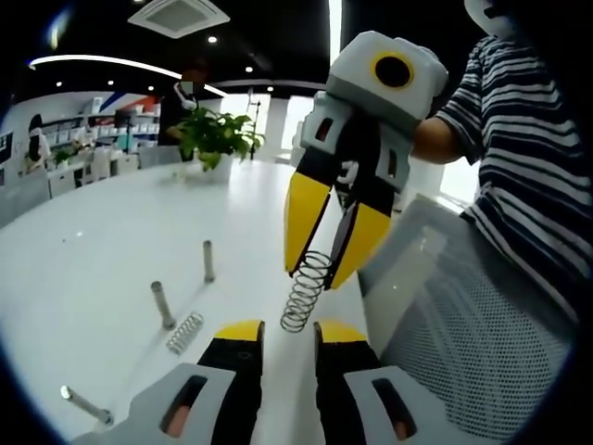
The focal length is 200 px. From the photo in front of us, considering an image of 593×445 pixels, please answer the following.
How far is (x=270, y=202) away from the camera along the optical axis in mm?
615

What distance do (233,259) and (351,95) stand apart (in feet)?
0.90

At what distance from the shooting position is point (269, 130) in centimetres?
425.9

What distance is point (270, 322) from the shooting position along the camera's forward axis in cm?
20.2

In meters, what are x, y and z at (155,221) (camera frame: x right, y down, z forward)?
(-0.318, -0.021, 0.371)

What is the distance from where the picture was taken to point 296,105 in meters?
3.98

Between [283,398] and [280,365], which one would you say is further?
[280,365]

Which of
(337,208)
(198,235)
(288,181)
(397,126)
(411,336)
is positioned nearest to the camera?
(397,126)

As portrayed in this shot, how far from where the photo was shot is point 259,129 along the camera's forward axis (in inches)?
166.85

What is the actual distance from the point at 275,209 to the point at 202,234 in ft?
0.81

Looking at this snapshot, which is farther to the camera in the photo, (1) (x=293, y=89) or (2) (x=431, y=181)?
(1) (x=293, y=89)

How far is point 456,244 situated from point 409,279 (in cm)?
8.9

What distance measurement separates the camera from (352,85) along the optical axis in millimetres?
102

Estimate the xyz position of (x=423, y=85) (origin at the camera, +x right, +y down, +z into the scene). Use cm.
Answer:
(8.5, -9.4, 8.0)

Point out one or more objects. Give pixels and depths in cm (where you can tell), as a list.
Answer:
- potted plant (214,140): 66.9 cm
- spring (304,290)
- striped shirt (523,166)

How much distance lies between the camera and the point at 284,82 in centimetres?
351.9

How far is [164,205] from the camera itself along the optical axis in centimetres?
46.6

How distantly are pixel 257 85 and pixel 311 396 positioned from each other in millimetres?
5213
